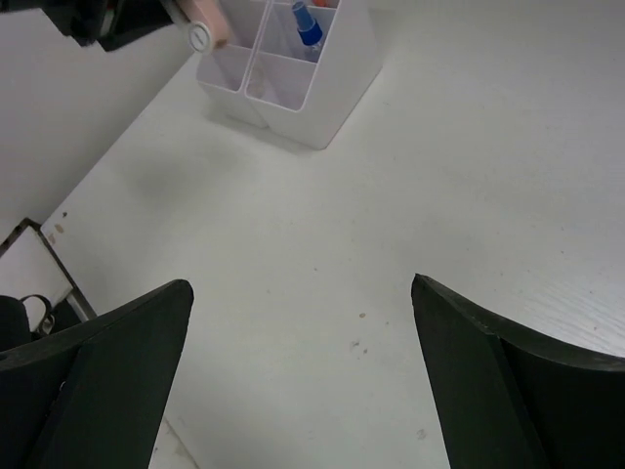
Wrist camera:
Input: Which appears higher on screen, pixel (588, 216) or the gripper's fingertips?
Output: Pixel (588, 216)
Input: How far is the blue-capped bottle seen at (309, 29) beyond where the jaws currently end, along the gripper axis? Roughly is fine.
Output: 33 centimetres
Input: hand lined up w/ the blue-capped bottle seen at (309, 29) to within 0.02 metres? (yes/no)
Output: No
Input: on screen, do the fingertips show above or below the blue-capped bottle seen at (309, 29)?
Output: Below
